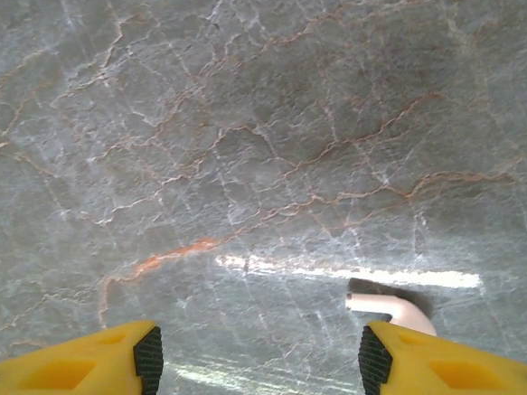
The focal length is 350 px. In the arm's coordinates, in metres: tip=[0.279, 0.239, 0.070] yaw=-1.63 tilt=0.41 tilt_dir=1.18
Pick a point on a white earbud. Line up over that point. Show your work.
White earbud: pixel (384, 305)
Going straight down, the gripper lands at: (311, 251)
Gap right in the picture: about 0.030 m
Gap up in the picture: about -0.016 m
Picture right, in the arm's axes = (cos(yaw), sin(yaw)) = (cos(-1.63), sin(-1.63)) = (-0.059, -0.998)
Picture up, in the arm's axes = (-sin(yaw), cos(yaw)) = (0.998, -0.059)
Move = gap right * picture right + gap up * picture up = 0.030 * (-0.059, -0.998) + (-0.016) * (0.998, -0.059) = (-0.018, -0.029) m
New position = tip + move = (0.279, 0.239) + (-0.018, -0.029) = (0.261, 0.210) m
Distance to move = sqrt((-0.018)^2 + (-0.029)^2) = 0.034 m
Lined up already (within 0.02 m)? 0.034 >= 0.02, so no
